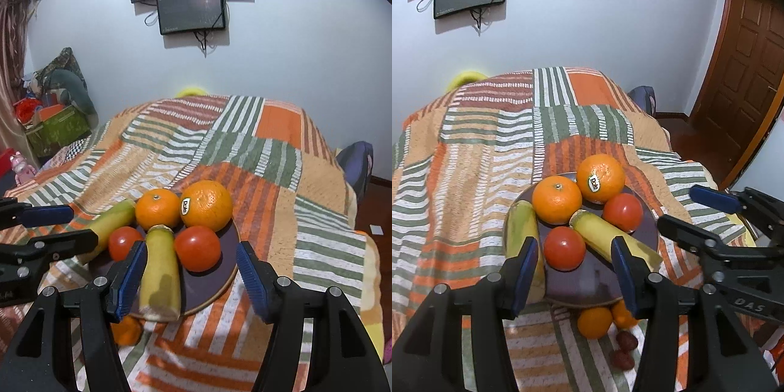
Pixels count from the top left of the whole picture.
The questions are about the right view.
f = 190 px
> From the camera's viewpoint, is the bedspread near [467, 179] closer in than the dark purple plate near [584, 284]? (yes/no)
No
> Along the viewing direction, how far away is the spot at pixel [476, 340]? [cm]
3.6 cm
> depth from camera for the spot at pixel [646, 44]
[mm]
1063 mm
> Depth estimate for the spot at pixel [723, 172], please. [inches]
58.5 in
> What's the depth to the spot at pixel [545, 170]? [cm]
28.9 cm
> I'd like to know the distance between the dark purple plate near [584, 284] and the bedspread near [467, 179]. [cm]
22.9 cm
